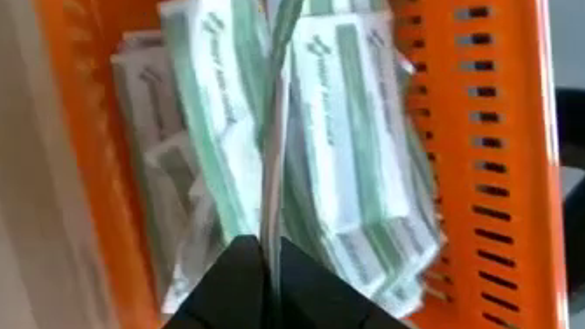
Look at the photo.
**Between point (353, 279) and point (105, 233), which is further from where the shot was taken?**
point (353, 279)

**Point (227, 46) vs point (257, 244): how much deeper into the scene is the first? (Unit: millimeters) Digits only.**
33

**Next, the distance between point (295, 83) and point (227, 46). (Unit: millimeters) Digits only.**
19

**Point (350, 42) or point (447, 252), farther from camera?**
point (447, 252)

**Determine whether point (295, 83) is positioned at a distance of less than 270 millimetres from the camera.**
yes

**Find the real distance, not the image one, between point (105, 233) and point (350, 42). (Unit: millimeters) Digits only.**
75

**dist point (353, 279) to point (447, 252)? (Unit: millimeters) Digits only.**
49

